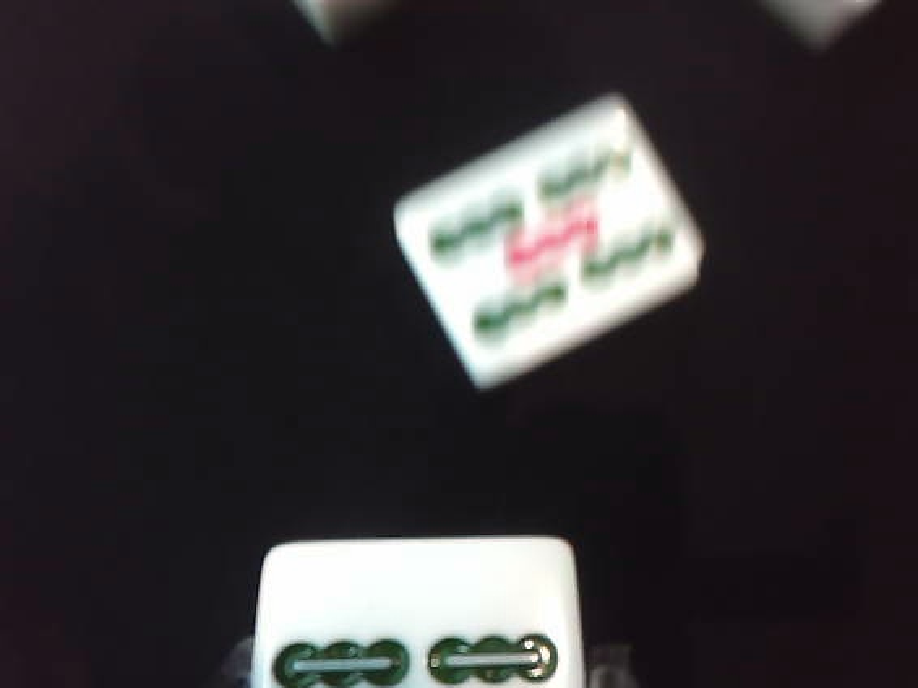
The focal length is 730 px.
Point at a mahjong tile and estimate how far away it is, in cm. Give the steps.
Position in the image: (416, 649)
Edges: (252, 657), (583, 657)
Span in the image = 583 - 252 = 331 px
True span ≈ 4.2 cm
Depth = focal length × true span / span in the image = 730 × 4.2 / 331 = 9.3 cm
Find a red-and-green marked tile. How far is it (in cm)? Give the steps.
Position in the image: (549, 242)
Edges: (430, 303), (671, 178)
Span in the image = √((671 - 430)² + (303 - 178)²) = 271 px
True span ≈ 4.6 cm
Depth = focal length × true span / span in the image = 730 × 4.6 / 271 = 12.4 cm
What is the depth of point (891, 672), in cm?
14.7
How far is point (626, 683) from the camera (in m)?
0.093
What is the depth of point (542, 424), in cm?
14.6
